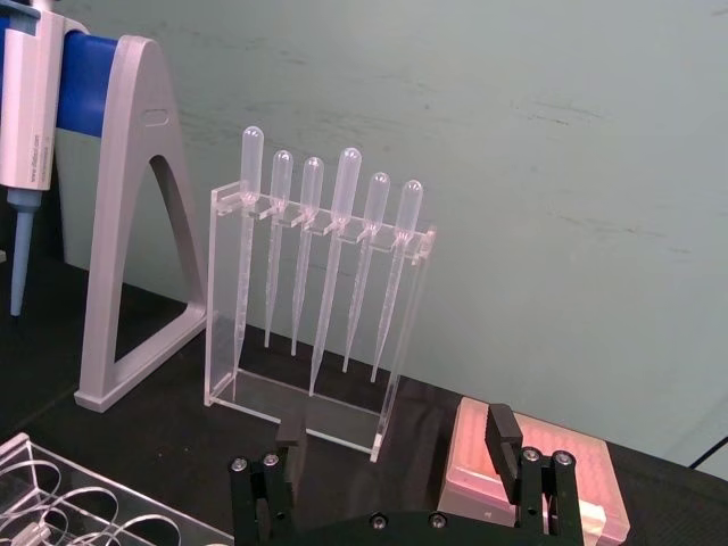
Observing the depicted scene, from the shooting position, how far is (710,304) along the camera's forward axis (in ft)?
2.04

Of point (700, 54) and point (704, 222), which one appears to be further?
point (704, 222)

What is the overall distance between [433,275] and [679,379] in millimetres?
402

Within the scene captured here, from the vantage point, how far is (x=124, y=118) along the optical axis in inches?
12.15

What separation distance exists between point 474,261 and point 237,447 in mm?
469

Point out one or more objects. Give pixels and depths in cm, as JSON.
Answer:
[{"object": "pink box", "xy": [485, 472], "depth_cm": 29.5}]

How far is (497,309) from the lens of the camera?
72.0 centimetres

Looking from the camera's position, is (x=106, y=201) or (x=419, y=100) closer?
(x=106, y=201)

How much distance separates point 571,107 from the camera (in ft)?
1.89

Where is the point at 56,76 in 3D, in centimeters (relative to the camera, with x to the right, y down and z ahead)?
(-21.5, -13.8, 31.1)

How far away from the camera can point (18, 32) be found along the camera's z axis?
11.54 inches

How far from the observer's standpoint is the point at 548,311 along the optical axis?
27.35 inches

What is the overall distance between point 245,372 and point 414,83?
45.2 centimetres

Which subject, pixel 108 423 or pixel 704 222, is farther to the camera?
pixel 704 222

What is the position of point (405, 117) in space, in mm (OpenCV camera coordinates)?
(61, -226, 645)

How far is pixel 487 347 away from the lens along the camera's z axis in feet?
2.47

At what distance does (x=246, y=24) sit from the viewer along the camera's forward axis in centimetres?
67.2

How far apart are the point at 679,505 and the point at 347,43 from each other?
0.65m
